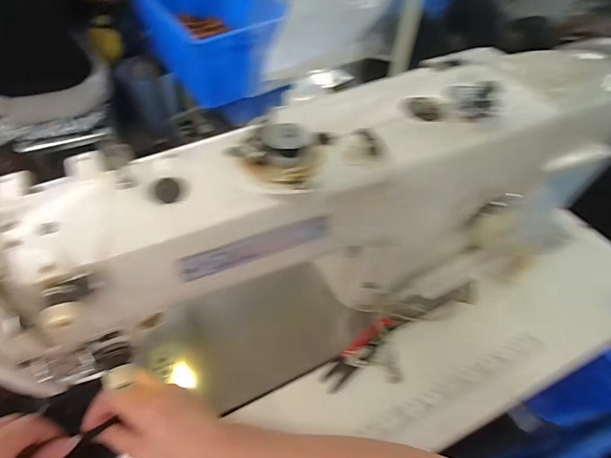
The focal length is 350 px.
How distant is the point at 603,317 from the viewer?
1.405 feet

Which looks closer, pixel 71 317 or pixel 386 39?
pixel 71 317

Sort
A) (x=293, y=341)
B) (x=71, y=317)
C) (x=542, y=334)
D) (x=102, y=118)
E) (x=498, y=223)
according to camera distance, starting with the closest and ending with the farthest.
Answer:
(x=71, y=317)
(x=498, y=223)
(x=542, y=334)
(x=293, y=341)
(x=102, y=118)

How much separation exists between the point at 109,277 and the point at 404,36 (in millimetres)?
609

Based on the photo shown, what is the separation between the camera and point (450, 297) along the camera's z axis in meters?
0.430

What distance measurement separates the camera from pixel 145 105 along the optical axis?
1.619 metres

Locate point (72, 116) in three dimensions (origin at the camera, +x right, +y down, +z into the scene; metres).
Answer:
(-0.732, -0.349, 1.056)

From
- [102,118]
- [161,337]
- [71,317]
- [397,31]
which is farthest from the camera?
[102,118]

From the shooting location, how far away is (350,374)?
0.367 meters

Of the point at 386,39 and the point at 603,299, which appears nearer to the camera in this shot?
the point at 603,299

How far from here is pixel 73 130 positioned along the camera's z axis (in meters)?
1.055

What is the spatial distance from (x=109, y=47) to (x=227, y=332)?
1.284 m

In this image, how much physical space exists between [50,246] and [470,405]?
1.284 feet

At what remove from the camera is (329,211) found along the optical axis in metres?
0.248

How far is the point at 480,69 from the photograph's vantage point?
13.89 inches

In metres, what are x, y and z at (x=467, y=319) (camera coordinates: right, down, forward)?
(0.183, 0.107, 0.426)

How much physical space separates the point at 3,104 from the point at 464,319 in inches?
50.98

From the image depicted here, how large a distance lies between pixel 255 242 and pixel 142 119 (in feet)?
5.476

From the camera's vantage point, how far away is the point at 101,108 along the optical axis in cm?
108.8

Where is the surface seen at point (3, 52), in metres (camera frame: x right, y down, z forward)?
(-0.856, -0.497, 0.948)

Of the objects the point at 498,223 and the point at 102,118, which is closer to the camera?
the point at 498,223

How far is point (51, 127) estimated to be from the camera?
1039 millimetres

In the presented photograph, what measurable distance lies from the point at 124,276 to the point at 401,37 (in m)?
0.601
